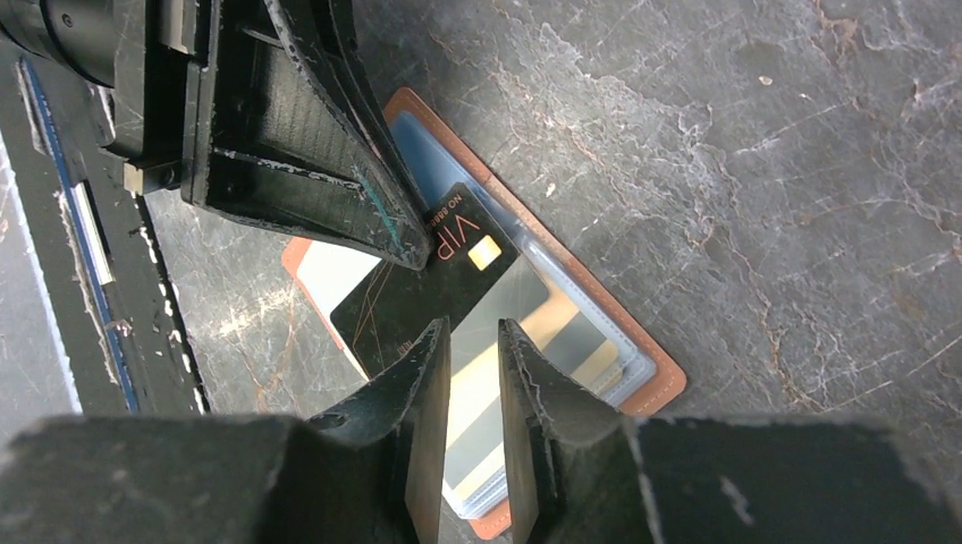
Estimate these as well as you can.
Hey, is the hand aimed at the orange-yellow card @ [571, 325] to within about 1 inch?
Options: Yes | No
No

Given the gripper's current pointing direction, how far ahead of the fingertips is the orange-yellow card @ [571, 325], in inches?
0.7 inches

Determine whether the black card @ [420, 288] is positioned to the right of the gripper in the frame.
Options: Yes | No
No

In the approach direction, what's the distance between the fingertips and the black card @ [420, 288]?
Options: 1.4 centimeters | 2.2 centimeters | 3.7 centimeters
3.7 centimeters

